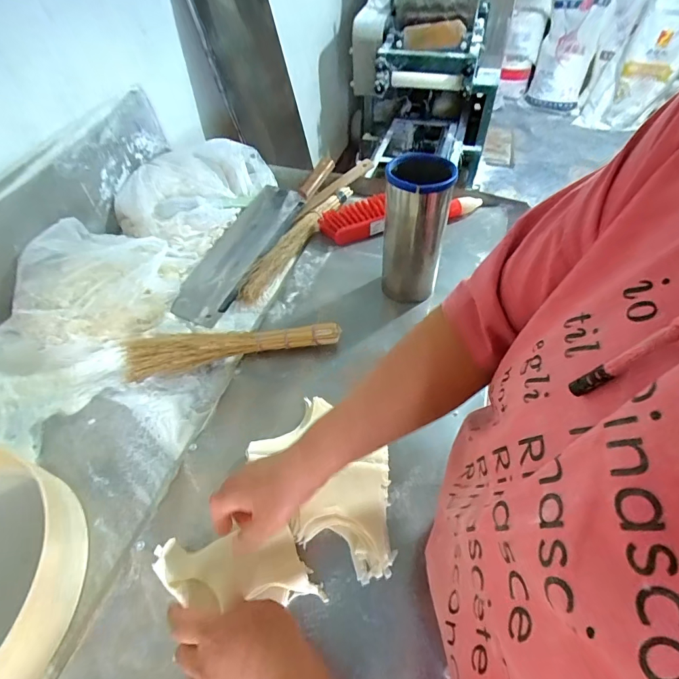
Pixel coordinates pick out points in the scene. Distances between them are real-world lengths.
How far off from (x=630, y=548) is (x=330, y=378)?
42.2 cm

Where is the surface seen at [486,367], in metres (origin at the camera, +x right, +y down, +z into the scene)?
(0.123, 0.023, 0.338)

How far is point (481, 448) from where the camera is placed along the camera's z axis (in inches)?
11.41

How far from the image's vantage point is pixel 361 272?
0.694 meters

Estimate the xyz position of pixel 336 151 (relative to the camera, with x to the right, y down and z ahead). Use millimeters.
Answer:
(-16, -1029, 2212)

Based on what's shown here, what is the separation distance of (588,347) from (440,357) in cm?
14.3

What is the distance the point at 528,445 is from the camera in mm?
223

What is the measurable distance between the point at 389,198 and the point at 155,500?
0.487 meters

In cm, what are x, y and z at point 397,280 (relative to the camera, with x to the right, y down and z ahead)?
(9.0, -9.1, 62.7)

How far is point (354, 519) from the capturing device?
0.433 meters

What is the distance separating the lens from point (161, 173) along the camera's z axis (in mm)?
806

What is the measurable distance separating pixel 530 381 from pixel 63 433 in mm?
590

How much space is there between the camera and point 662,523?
14.5 centimetres

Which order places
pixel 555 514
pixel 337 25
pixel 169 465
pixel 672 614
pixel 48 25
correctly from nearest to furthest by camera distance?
pixel 672 614 → pixel 555 514 → pixel 169 465 → pixel 48 25 → pixel 337 25

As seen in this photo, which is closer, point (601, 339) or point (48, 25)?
point (601, 339)

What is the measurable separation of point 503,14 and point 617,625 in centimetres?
209.0

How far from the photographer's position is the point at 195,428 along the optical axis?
0.541 meters

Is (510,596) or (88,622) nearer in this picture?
(510,596)

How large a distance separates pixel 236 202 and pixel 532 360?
0.713 meters

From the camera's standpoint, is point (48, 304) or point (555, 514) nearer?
point (555, 514)

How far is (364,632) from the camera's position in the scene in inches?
15.22

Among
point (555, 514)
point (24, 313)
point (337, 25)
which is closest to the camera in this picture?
point (555, 514)

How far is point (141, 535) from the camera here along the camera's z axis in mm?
449
